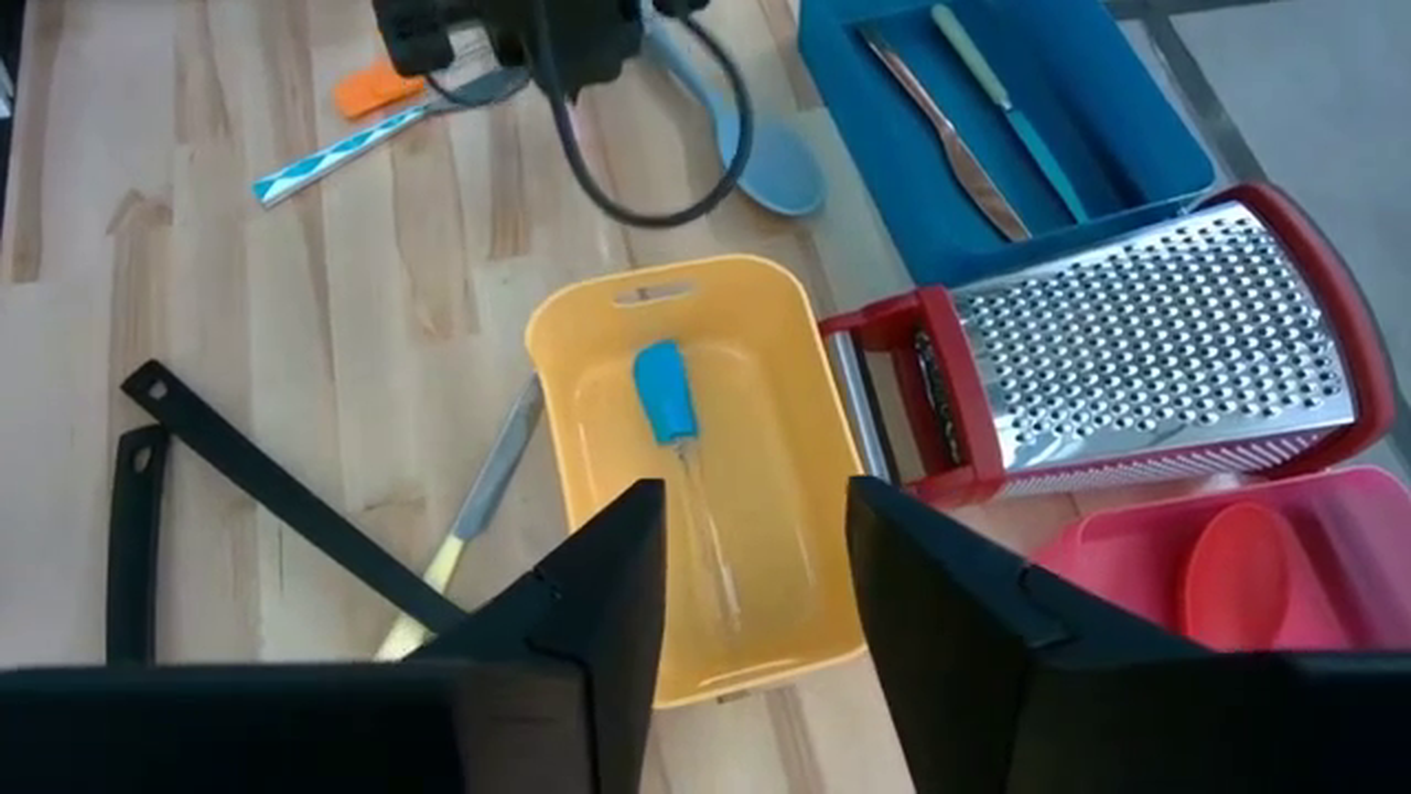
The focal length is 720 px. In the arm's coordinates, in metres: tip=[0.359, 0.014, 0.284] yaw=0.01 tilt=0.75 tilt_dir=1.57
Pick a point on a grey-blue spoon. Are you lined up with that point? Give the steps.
Grey-blue spoon: at (759, 151)
Going straight down, the gripper lands at: (717, 638)
Error right in the image ≈ 0.029 m
Error up in the image ≈ 0.308 m
Image right, in the arm's axes = (cos(yaw), sin(yaw)) = (cos(0.01), sin(0.01)) = (1.000, 0.010)
Image up, in the arm's axes = (-sin(yaw), cos(yaw)) = (-0.010, 1.000)
Move = error right × image right + error up × image up = 0.029 × (1.000, 0.010) + 0.308 × (-0.010, 1.000) = (0.026, 0.308) m
Goal = tip + move = (0.359, 0.014) + (0.026, 0.308) = (0.385, 0.322) m
Length of the move = √(0.026² + 0.308²) = 0.309 m
Lined up (within 0.02 m)? 0.309 ≥ 0.02, so no
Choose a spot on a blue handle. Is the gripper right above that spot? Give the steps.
Blue handle: at (669, 398)
Going straight down, the gripper lands at: (717, 638)
Error right in the image ≈ -0.028 m
Error up in the image ≈ 0.128 m
Image right, in the arm's axes = (cos(yaw), sin(yaw)) = (cos(0.01), sin(0.01)) = (1.000, 0.010)
Image up, in the arm's axes = (-sin(yaw), cos(yaw)) = (-0.010, 1.000)
Move = error right × image right + error up × image up = -0.028 × (1.000, 0.010) + 0.128 × (-0.010, 1.000) = (-0.029, 0.128) m
Goal = tip + move = (0.359, 0.014) + (-0.029, 0.128) = (0.330, 0.142) m
Length of the move = √((-0.029)² + 0.128²) = 0.131 m
Lined up (within 0.02 m)? 0.131 ≥ 0.02, so no
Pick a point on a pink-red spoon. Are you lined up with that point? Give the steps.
Pink-red spoon: at (1235, 561)
Going straight down, the gripper lands at: (717, 638)
Error right in the image ≈ 0.284 m
Error up in the image ≈ 0.040 m
Image right, in the arm's axes = (cos(yaw), sin(yaw)) = (cos(0.01), sin(0.01)) = (1.000, 0.010)
Image up, in the arm's axes = (-sin(yaw), cos(yaw)) = (-0.010, 1.000)
Move = error right × image right + error up × image up = 0.284 × (1.000, 0.010) + 0.040 × (-0.010, 1.000) = (0.284, 0.043) m
Goal = tip + move = (0.359, 0.014) + (0.284, 0.043) = (0.643, 0.057) m
Length of the move = √(0.284² + 0.043²) = 0.287 m
Lined up (within 0.02 m)? 0.287 ≥ 0.02, so no
